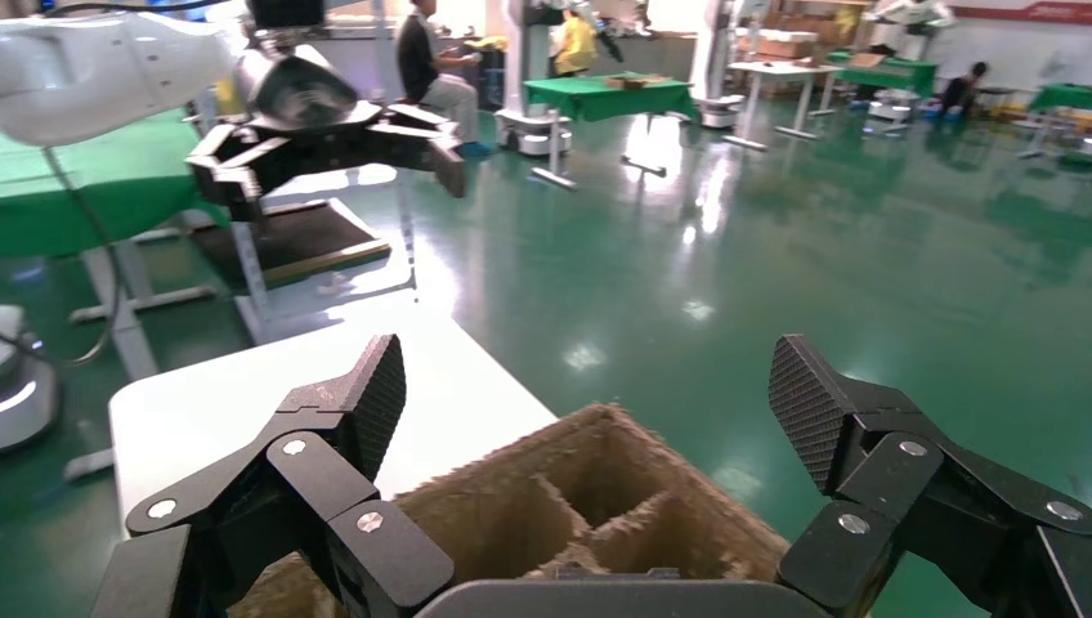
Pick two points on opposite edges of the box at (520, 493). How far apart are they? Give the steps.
Actual size ≈ 24.1 cm
Edges: (406, 494), (724, 492)
Size in pixels = √((724 − 406)² + (494 − 492)²) = 318 px
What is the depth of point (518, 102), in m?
4.60
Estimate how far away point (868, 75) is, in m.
5.25
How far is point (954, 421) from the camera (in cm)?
194.2
